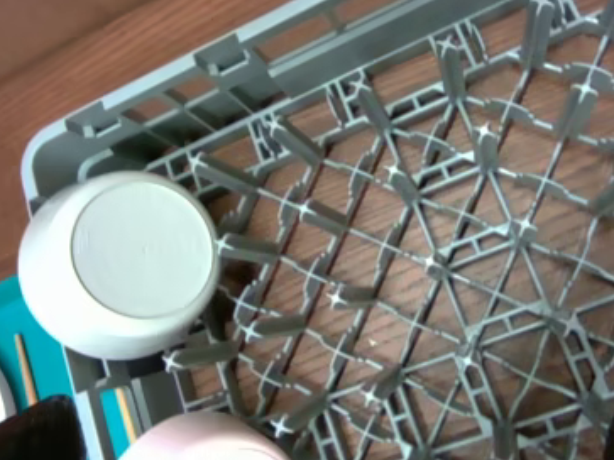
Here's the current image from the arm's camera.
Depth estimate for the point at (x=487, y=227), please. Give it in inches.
13.6 in.
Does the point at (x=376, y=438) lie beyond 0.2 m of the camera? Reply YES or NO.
YES.
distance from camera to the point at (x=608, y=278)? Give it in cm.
31.7 cm.
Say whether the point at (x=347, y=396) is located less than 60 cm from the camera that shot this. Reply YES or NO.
YES.
